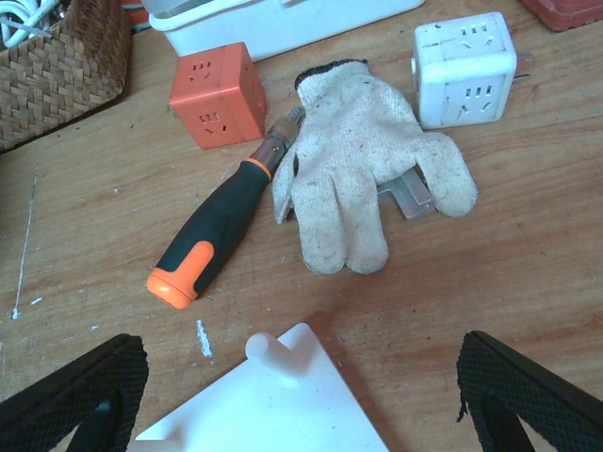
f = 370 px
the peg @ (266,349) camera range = 6.0 inches
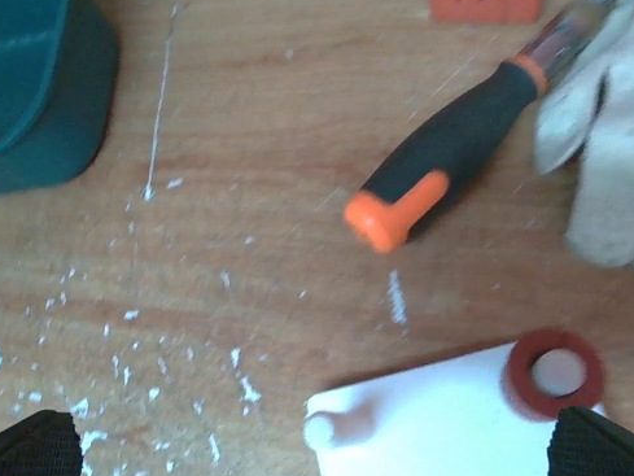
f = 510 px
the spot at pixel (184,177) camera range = 12.5 inches
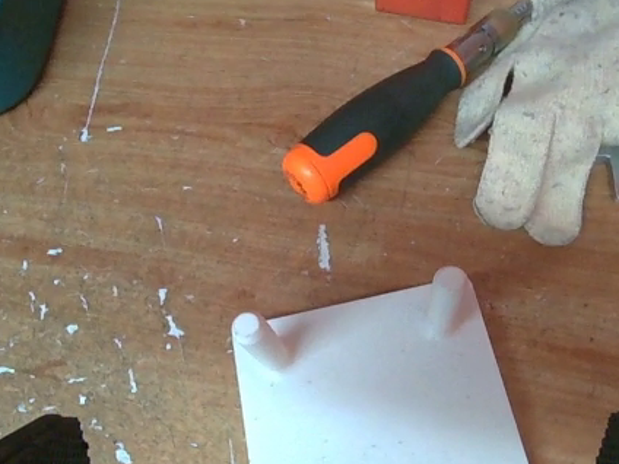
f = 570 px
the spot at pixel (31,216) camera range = 13.5 inches
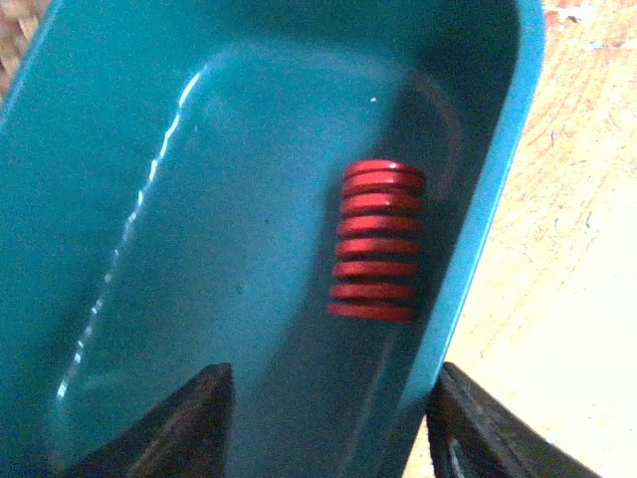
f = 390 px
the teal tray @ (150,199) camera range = 7.3 inches
